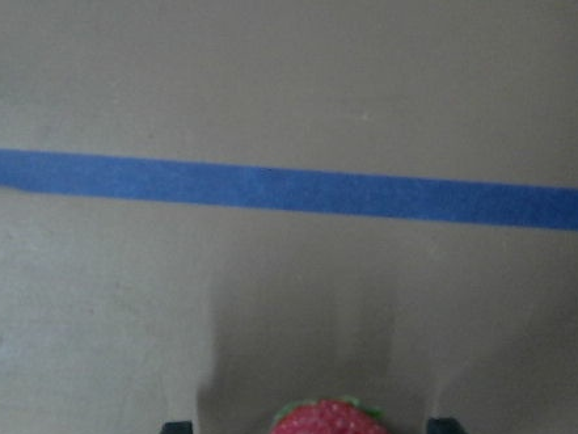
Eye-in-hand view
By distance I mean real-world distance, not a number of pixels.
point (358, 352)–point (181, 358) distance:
4.5 cm.
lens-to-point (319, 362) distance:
15.3 cm.
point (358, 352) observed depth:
15.2 cm.
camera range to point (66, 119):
14.3 cm.
